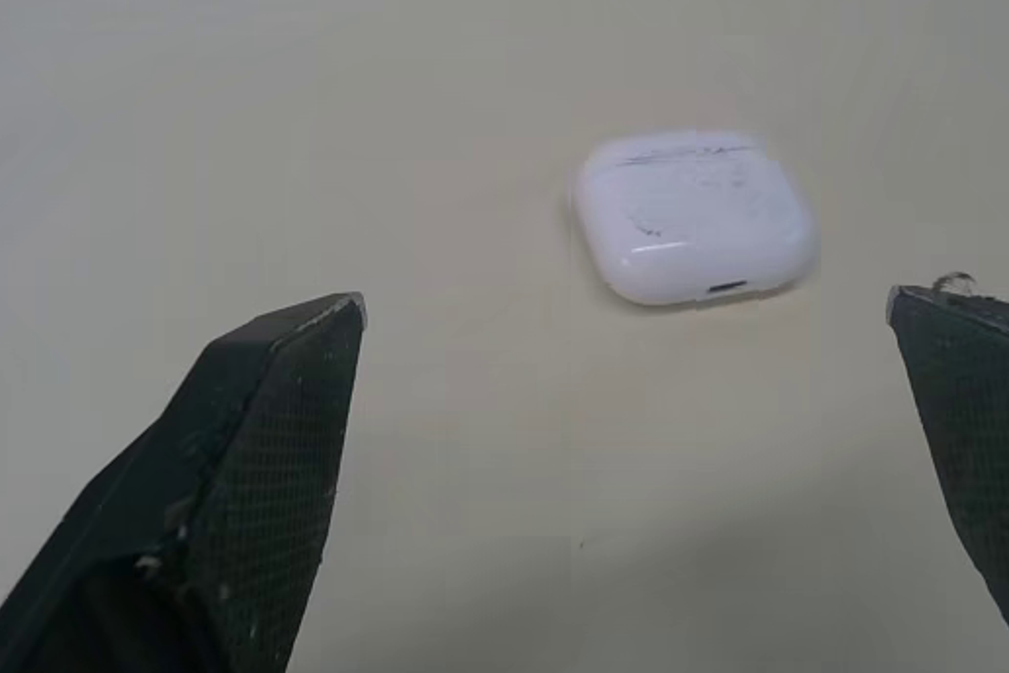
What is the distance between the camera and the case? 0.16 m
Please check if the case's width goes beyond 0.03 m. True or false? true
